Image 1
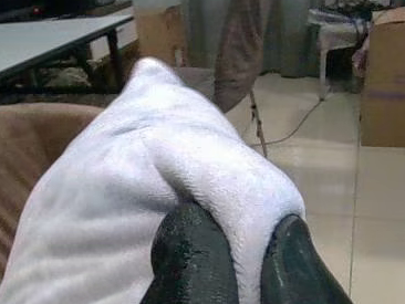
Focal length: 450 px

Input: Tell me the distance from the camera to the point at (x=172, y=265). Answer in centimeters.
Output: 7
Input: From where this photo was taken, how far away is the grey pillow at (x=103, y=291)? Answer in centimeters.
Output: 11
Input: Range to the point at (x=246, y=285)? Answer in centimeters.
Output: 7
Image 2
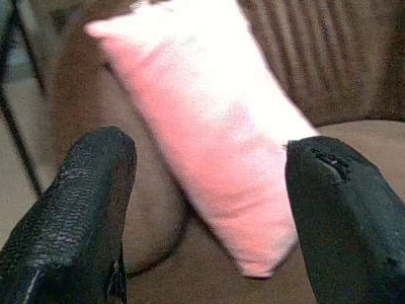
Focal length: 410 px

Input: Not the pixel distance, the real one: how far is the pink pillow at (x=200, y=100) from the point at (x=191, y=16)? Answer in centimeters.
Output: 12
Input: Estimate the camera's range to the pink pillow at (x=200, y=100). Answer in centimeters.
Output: 52
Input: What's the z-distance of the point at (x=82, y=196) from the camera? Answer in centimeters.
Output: 7
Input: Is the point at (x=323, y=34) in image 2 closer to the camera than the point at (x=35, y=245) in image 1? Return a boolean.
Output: false
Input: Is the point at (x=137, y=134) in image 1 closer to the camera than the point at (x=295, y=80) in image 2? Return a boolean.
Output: true
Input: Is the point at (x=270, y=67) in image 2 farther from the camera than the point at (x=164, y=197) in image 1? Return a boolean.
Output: true
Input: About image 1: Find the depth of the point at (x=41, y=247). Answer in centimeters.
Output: 14
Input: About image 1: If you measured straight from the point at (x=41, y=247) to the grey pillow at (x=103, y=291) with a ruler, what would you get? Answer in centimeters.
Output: 4
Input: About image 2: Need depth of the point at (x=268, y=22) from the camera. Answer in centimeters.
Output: 73
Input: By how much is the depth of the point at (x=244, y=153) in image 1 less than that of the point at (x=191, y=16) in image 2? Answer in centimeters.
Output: 45
